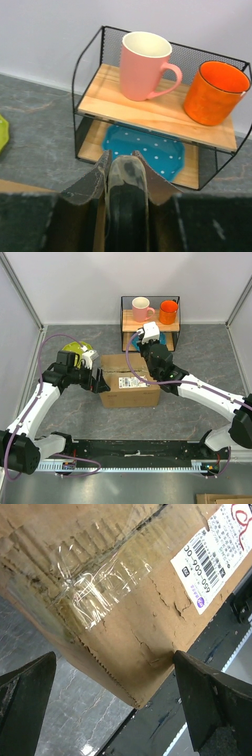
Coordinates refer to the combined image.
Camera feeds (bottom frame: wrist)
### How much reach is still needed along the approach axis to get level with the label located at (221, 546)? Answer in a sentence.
For the fingertips to be even with the label located at (221, 546), the arm must advance 7.7 centimetres.

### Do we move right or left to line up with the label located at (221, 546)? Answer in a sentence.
Relative to the end effector, the label located at (221, 546) falls on the right.

